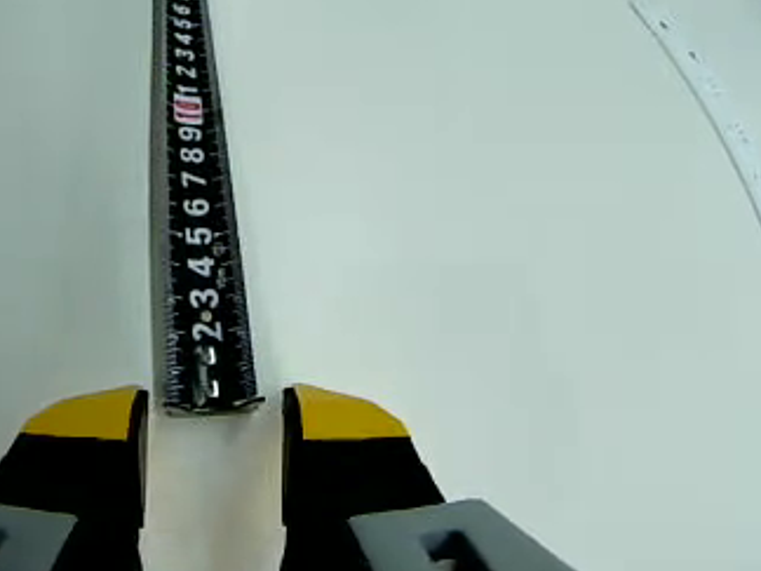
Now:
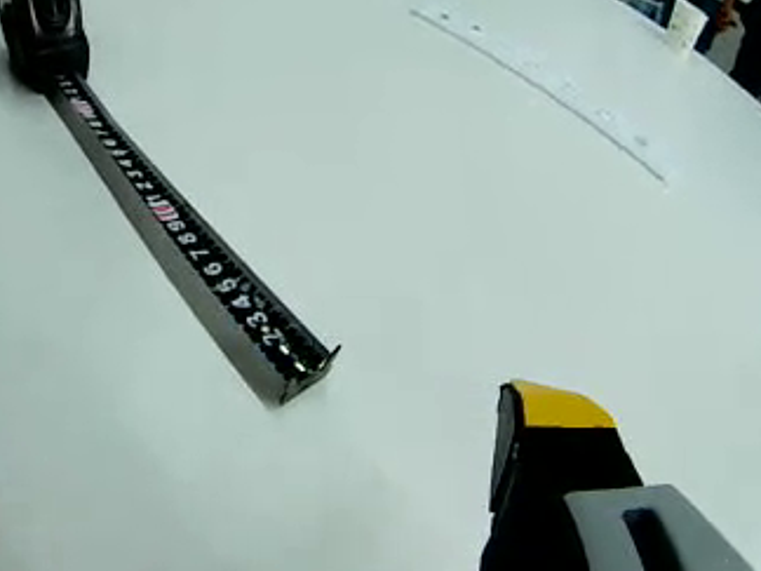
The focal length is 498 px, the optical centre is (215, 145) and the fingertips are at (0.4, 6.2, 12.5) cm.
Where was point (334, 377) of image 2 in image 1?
[261, 416]
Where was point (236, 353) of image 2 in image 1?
[164, 325]
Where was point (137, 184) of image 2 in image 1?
[178, 66]
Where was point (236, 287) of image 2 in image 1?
[207, 244]
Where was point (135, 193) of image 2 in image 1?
[167, 77]
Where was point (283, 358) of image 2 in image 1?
[199, 367]
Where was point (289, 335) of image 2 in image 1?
[228, 341]
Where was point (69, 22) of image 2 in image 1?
out of view
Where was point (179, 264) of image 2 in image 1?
[161, 185]
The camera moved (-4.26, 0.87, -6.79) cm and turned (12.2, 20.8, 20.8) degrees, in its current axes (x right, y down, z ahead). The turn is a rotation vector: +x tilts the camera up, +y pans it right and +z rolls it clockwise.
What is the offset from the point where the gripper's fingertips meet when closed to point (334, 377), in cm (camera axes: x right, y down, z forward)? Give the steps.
Same point in image 1: (261, 416)
Lens distortion: large, but it mostly cancels out here
Without the rotation = (261, 416) rotated by (-12.2, -20.8, -20.8) degrees = (205, 564)
Parallax in y = 564 - 377 = 187 px
Pixels from centre = 564 - 145 = 419 px
Depth = (focal length * move down - pixels from centre * move ahead) / parallax = (498 * 0.87 - 419 * (-6.79)) / 187 = (433.26 - (-2845.01)) / 187 = 3278.27 / 187 = 17.5 cm
Right of the camera: about 4.6 cm
Down from the camera: about 9.0 cm
Offset = (right, down, depth) - fingertips = (4.6, 9.0, 17.5) - (0.4, 6.2, 12.5) = (4.2, 2.8, 5.0) cm
Between the fingers? no
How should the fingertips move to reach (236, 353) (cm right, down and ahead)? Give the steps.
Same point in image 1: (164, 325)
Lens distortion: small
Without the rotation = (164, 325) rotated by (-12.2, -20.8, -20.8) degrees = (59, 524)
Parallax in x = 59 - 236 = -177 px
Pixels from centre = 59 - 215 = -156 px
Depth = (focal length * move right - pixels from centre * move ahead) / parallax = (498 * (-4.26) - (-156) * (-6.79)) / (-177) = (-2121.48 - 1059.24) / (-177) = -3180.72 / (-177) = 18.0 cm
Right of the camera: about 0.8 cm
Down from the camera: about 8.0 cm
Offset = (right, down, depth) - fingertips = (0.8, 8.0, 18.0) - (0.4, 6.2, 12.5) = (0.4, 1.8, 5.5) cm
Between the fingers? no
